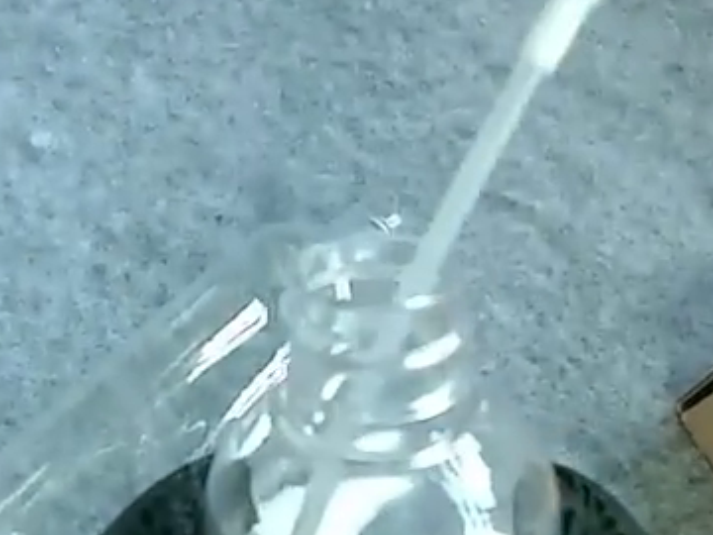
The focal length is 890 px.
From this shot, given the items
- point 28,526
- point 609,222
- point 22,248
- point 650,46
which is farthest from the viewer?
point 650,46

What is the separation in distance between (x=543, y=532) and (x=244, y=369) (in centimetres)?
12.2

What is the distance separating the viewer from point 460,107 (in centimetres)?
26.5

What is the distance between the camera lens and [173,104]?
0.253 m

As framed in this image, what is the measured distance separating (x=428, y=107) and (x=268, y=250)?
0.067m

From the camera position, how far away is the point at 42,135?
244 millimetres

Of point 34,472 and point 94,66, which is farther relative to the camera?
point 94,66

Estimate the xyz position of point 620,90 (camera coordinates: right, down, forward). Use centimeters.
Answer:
(8.2, -5.5, 27.6)

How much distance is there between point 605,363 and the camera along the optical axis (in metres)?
0.231

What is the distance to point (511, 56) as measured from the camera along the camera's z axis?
277 mm

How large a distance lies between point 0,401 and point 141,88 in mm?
95

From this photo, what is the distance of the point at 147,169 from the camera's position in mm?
243

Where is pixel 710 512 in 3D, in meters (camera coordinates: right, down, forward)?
(0.088, 0.061, 0.215)

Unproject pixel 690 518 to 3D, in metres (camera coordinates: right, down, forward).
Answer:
(0.082, 0.062, 0.214)

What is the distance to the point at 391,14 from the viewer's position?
0.278 metres

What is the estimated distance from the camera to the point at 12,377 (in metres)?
0.212

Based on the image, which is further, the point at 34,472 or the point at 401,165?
the point at 401,165

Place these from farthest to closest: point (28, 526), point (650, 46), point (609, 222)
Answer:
1. point (650, 46)
2. point (609, 222)
3. point (28, 526)

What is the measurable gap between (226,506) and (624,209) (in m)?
0.175

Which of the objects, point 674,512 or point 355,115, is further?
point 355,115

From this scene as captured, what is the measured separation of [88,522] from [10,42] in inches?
5.37

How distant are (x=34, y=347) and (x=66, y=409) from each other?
0.018m

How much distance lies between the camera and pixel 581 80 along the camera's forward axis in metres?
0.275
